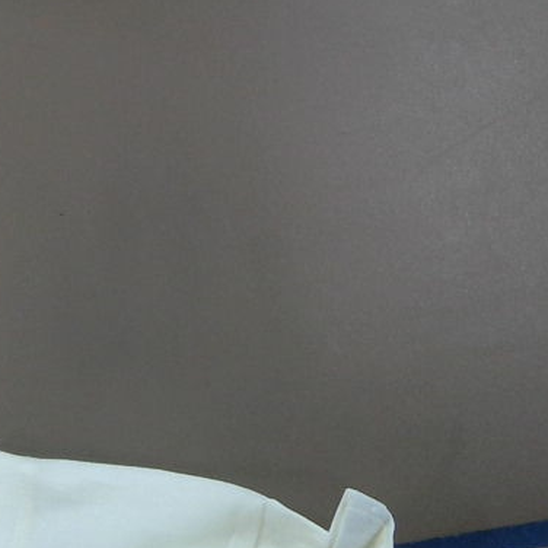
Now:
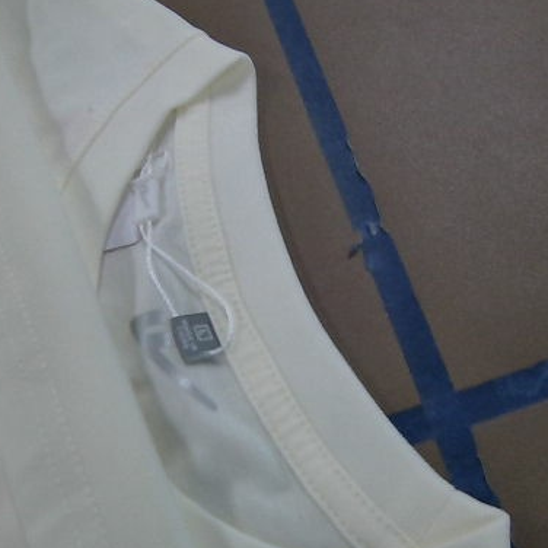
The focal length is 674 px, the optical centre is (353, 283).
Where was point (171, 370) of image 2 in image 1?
out of view
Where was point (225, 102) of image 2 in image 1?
out of view
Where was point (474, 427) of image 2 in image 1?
out of view
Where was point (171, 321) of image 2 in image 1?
out of view
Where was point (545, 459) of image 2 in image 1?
out of view
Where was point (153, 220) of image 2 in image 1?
out of view
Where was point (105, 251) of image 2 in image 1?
out of view
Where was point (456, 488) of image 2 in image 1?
out of view
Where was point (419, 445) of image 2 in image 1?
out of view
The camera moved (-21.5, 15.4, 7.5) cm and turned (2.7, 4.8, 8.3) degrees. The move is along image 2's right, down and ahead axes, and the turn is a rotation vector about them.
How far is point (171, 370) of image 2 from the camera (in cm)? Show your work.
In image 1: out of view, so can't triangulate
Depth ≈ 19.6 cm
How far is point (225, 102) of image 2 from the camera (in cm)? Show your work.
In image 1: out of view, so can't triangulate
Depth ≈ 23.1 cm
